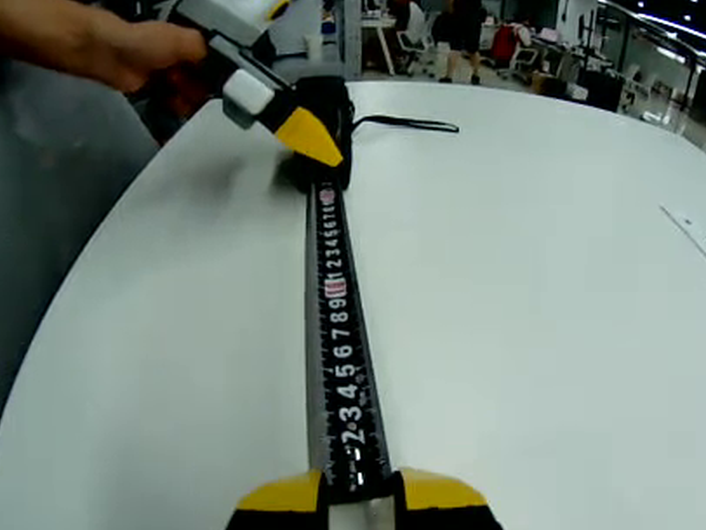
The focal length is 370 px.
Range to the surface at (x=112, y=181) in centimetres?
Close to 34.1 cm.
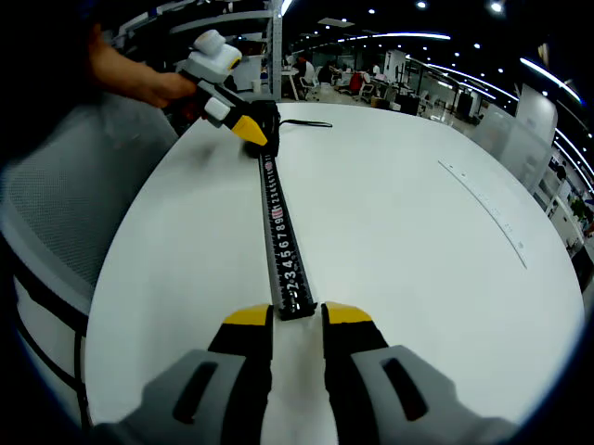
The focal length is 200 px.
Range to the surface at (x=256, y=303) in centimetres?
Close to 13.6 cm.
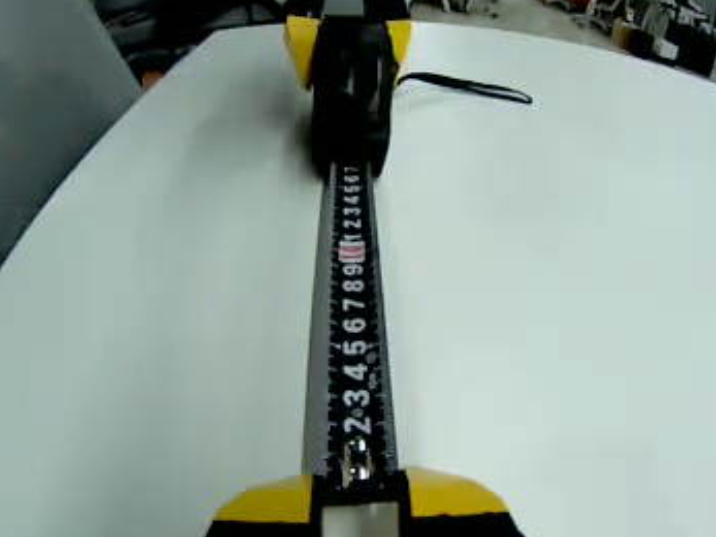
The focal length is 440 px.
Range to the surface at (x=256, y=42) in centimetres?
Close to 48.4 cm.
